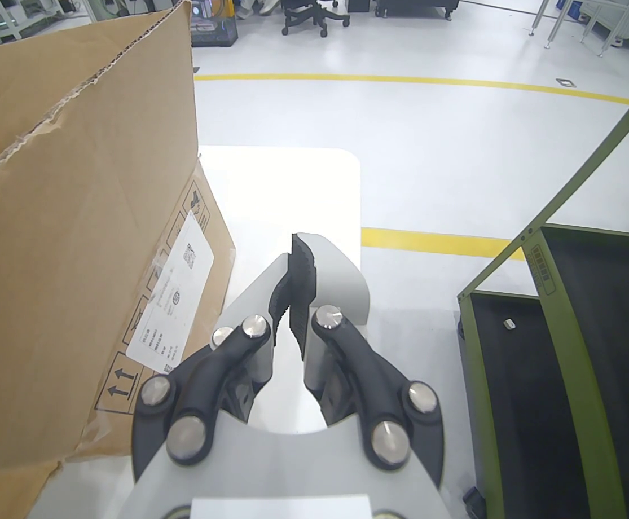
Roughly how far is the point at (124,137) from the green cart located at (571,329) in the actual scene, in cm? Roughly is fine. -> Roughly 68 centimeters.
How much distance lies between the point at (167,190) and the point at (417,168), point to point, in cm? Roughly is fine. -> Roughly 144 centimeters in a straight line.
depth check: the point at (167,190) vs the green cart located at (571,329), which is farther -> Looks like the green cart located at (571,329).
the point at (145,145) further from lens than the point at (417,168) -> Nope.
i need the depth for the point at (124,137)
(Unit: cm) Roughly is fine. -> It's 11 centimeters away.
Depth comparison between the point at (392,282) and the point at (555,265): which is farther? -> The point at (392,282), it's more distant.
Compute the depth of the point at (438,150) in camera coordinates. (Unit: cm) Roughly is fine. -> Looks like 149 centimeters.
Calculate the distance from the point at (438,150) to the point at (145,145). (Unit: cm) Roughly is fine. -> It's about 164 centimeters.
